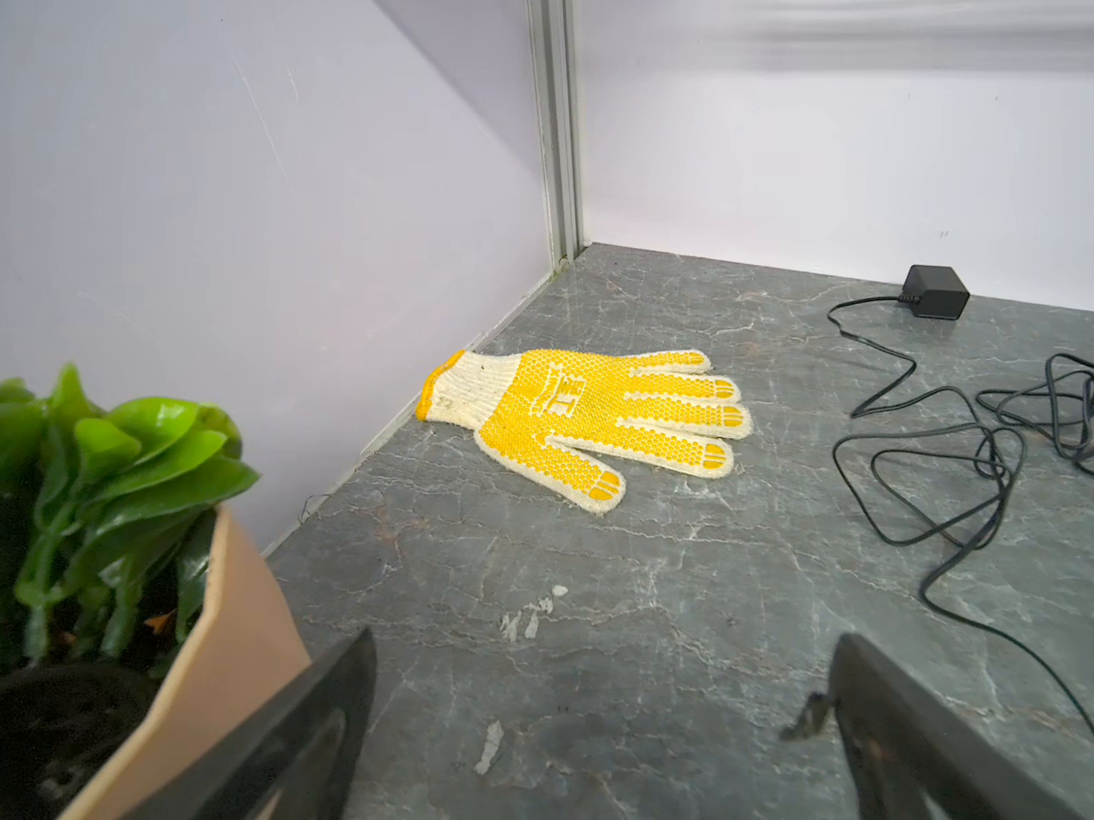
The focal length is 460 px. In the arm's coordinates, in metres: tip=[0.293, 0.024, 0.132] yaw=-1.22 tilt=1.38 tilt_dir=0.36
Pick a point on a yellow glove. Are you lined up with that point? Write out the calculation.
Yellow glove: at (543, 402)
Going straight down, the gripper lands: below the picture
Offset right in the picture ≈ -0.032 m
Offset up in the picture ≈ 0.224 m
Picture right, in the arm's axes = (cos(yaw), sin(yaw)) = (cos(-1.22), sin(-1.22)) = (0.344, -0.939)
Picture up, in the arm's axes = (-sin(yaw), cos(yaw)) = (0.939, 0.344)
Move = offset right · picture right + offset up · picture up = -0.032 · (0.344, -0.939) + 0.224 · (0.939, 0.344) = (0.199, 0.107) m
Goal = tip + move = (0.293, 0.024) + (0.199, 0.107) = (0.492, 0.131) m
Distance to move = √(0.199² + 0.107²) = 0.226 m
Lined up (within 0.02 m)? 0.226 ≥ 0.02, so no
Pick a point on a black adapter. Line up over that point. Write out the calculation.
Black adapter: at (935, 294)
Going straight down, the gripper lands: below the picture
Offset right in the picture ≈ 0.300 m
Offset up in the picture ≈ 0.323 m
Picture right, in the arm's axes = (cos(yaw), sin(yaw)) = (cos(-1.22), sin(-1.22)) = (0.344, -0.939)
Picture up, in the arm's axes = (-sin(yaw), cos(yaw)) = (0.939, 0.344)
Move = offset right · picture right + offset up · picture up = 0.300 · (0.344, -0.939) + 0.323 · (0.939, 0.344) = (0.406, -0.171) m
Goal = tip + move = (0.293, 0.024) + (0.406, -0.171) = (0.699, -0.147) m
Distance to move = √(0.406² + (-0.171)²) = 0.441 m
Lined up already (within 0.02 m)? 0.441 ≥ 0.02, so no
